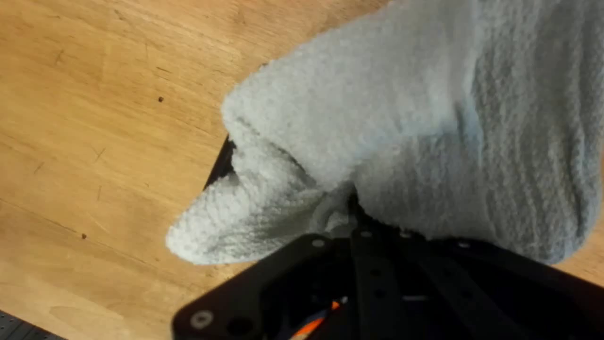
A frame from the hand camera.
(1) What is the depth value of the surface at column 17, row 85?
A: 304 mm
B: 152 mm
Solution: A: 304 mm
(2) I'd like the distance from the camera to the surface at column 82, row 218.
A: 40 mm
B: 81 mm
C: 166 mm
D: 342 mm
Solution: D: 342 mm
(3) How far away from the viewer does the surface at column 367, row 302 sit?
A: 84 mm
B: 169 mm
C: 677 mm
D: 338 mm
Solution: A: 84 mm
